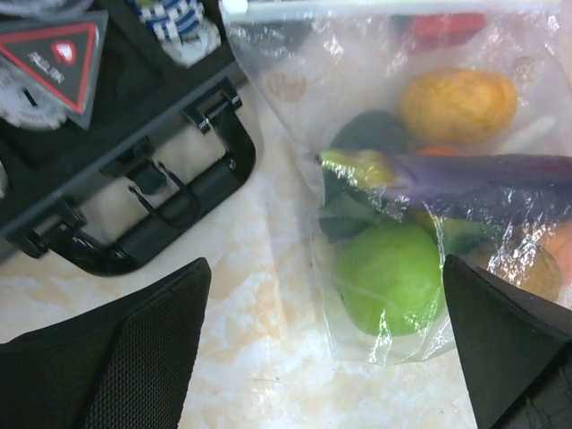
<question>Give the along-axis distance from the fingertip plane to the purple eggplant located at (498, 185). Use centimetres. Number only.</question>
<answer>8.2</answer>
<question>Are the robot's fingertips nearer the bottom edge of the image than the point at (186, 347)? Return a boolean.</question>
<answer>False</answer>
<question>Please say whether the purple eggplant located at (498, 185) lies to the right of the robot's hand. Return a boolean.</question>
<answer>True</answer>
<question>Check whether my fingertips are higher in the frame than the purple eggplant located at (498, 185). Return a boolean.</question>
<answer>False</answer>
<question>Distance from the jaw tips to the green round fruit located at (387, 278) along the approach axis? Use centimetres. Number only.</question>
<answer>4.1</answer>
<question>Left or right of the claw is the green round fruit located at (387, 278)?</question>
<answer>right</answer>
